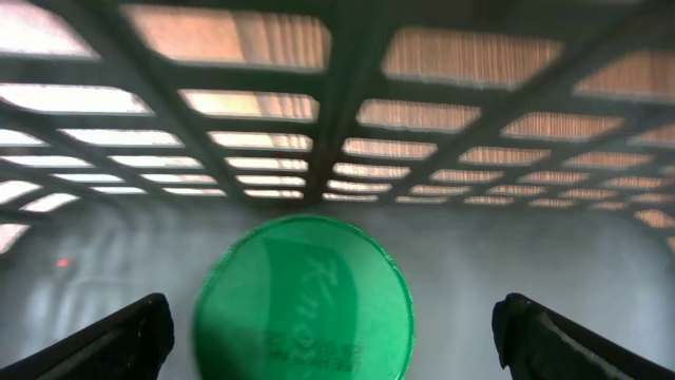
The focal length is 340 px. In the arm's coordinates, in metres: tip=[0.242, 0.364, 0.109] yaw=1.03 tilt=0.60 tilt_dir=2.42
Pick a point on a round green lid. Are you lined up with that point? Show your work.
Round green lid: at (304, 301)
Going straight down, the gripper lands at: (331, 303)
Gap right in the image: about -0.008 m
Gap up in the image: about 0.001 m
Image right, in the arm's axes = (cos(yaw), sin(yaw)) = (cos(1.03), sin(1.03)) = (0.515, 0.857)
Image up, in the arm's axes = (-sin(yaw), cos(yaw)) = (-0.857, 0.515)
Move = gap right * image right + gap up * image up = -0.008 * (0.515, 0.857) + 0.001 * (-0.857, 0.515) = (-0.005, -0.006) m
Target = tip + move = (0.242, 0.364) + (-0.005, -0.006) = (0.237, 0.358) m
Length of the move = sqrt((-0.005)^2 + (-0.006)^2) = 0.008 m
Lined up (within 0.02 m)? 0.008 < 0.02, so yes
